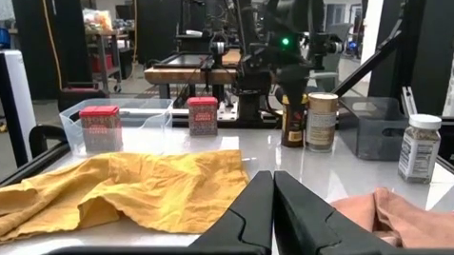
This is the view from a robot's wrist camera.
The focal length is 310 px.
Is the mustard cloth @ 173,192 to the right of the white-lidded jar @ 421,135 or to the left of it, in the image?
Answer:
left
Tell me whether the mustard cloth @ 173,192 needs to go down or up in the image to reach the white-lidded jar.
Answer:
up
